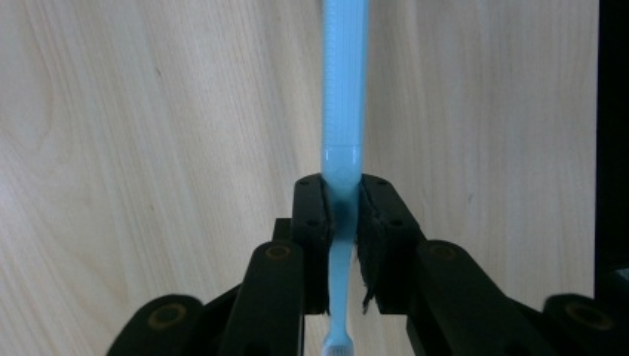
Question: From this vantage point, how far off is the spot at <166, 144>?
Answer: approx. 15.2 centimeters

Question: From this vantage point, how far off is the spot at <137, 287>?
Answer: approx. 17.3 centimeters

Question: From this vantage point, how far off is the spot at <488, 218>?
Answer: approx. 15.9 centimeters

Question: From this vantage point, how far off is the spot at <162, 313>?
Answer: approx. 5.5 centimeters

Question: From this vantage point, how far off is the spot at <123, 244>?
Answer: approx. 16.6 centimeters

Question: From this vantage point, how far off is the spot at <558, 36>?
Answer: approx. 13.8 centimeters

